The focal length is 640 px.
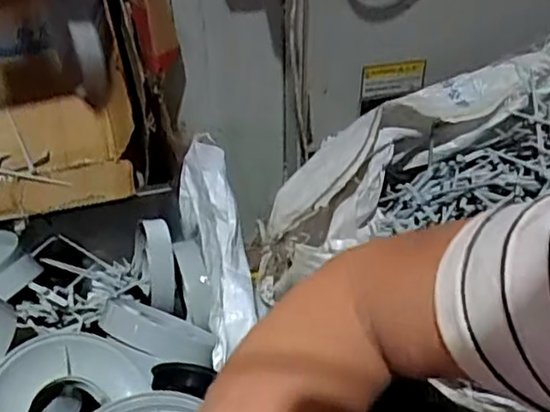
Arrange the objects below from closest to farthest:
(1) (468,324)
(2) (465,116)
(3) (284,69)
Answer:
(1) (468,324), (2) (465,116), (3) (284,69)

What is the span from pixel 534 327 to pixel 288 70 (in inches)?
35.90

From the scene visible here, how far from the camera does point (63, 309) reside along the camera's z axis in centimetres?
86.1

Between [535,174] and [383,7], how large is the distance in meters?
0.358

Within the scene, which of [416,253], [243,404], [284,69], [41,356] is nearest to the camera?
[243,404]

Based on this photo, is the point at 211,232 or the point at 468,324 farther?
the point at 211,232

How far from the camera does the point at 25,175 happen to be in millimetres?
1056

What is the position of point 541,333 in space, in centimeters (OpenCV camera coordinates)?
(9.7, 4.7, 23.4)

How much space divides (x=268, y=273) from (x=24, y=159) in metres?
0.576

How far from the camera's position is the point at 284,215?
726 millimetres

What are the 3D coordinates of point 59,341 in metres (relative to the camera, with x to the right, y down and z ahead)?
(-0.209, 0.132, 0.620)

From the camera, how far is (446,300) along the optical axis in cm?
27.1

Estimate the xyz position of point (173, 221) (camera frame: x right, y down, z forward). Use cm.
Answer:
(-17.0, 2.7, 107.3)

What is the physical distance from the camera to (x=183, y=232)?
1.067 meters

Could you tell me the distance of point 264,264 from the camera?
0.689 meters

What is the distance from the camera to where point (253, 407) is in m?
0.296

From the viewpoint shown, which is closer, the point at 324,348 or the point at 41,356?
the point at 324,348

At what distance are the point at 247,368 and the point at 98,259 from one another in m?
0.839

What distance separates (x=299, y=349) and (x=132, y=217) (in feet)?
2.730

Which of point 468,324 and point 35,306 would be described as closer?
point 468,324

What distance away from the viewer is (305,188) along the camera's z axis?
75.6cm

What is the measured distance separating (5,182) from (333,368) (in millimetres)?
885

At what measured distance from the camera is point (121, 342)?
2.469 ft
